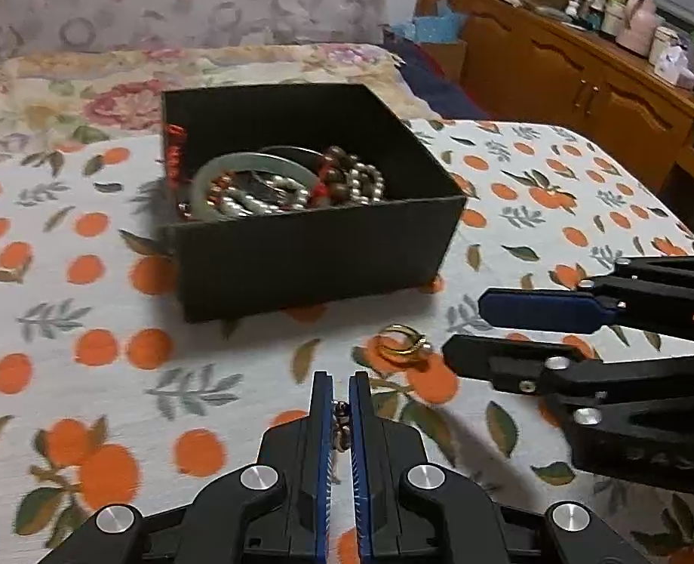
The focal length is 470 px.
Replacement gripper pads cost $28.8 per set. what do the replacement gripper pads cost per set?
$28.8 per set
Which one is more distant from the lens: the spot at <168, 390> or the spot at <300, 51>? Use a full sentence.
Of the pair the spot at <168, 390> and the spot at <300, 51>, the one farther out is the spot at <300, 51>.
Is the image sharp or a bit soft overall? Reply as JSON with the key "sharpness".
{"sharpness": "a bit soft"}
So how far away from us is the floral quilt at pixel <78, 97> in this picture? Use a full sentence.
The photo places the floral quilt at pixel <78, 97> at a depth of 93.4 centimetres.
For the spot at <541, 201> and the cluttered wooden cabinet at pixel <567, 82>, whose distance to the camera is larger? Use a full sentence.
Between the spot at <541, 201> and the cluttered wooden cabinet at pixel <567, 82>, the more distant from the lens is the cluttered wooden cabinet at pixel <567, 82>.
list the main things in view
A dark open box of bracelets and beads, a gold-colored ring, black and blue gripper parts, a patterned cloth, and a wooden cabinet with items on top.
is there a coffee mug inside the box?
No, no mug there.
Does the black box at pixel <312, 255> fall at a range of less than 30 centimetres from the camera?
yes
